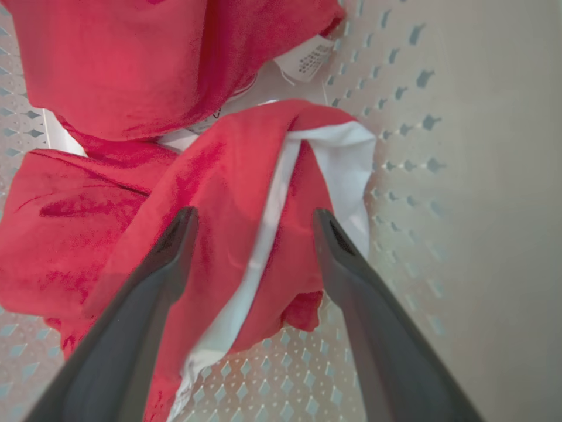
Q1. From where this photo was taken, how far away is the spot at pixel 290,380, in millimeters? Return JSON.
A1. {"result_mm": 159}

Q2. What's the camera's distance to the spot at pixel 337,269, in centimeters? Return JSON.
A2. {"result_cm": 8.5}

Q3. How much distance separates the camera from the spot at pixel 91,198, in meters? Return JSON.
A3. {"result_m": 0.133}

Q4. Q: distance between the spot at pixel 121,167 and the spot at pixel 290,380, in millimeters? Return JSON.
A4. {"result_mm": 147}

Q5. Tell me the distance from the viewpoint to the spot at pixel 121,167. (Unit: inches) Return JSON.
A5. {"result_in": 5.6}

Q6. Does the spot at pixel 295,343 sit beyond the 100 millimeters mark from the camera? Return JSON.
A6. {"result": true}

